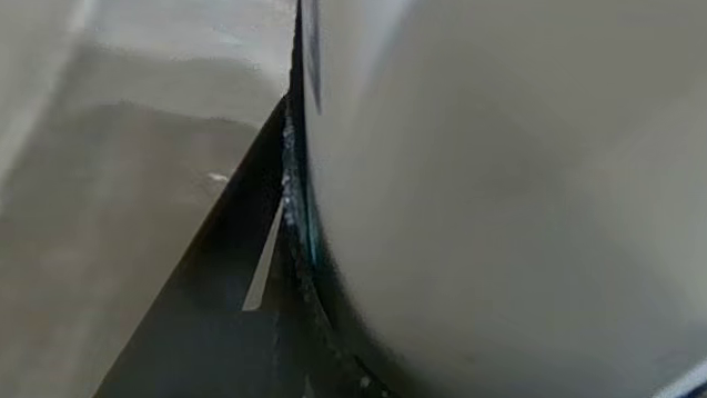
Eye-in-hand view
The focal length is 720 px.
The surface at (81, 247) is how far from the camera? 0.213 meters
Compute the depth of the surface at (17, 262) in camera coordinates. 0.207 meters
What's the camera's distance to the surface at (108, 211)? 0.220 meters
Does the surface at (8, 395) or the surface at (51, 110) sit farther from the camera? the surface at (51, 110)
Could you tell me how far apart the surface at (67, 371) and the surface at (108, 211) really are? 0.047 meters
